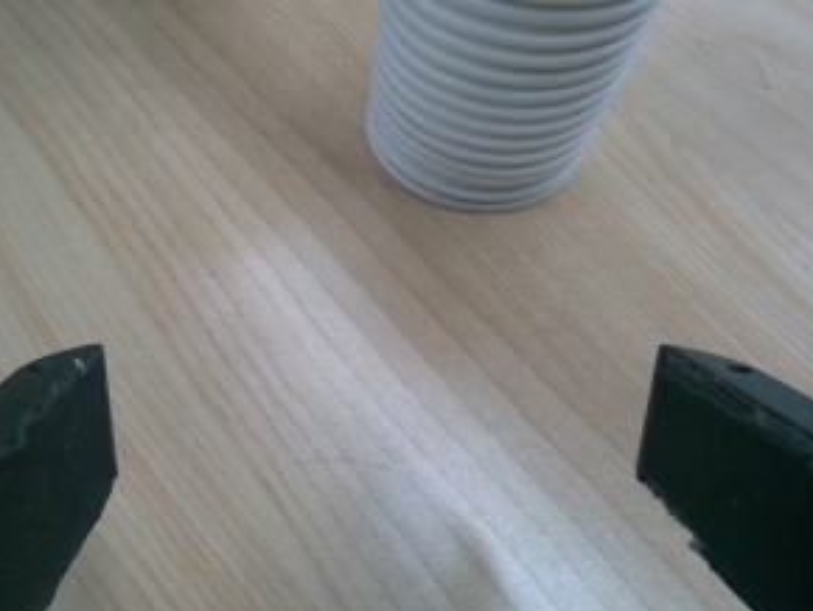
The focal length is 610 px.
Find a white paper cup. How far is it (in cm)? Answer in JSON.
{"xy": [497, 71], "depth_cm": 14.8}
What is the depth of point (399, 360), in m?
0.167
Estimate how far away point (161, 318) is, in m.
0.173
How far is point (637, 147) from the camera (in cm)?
20.6
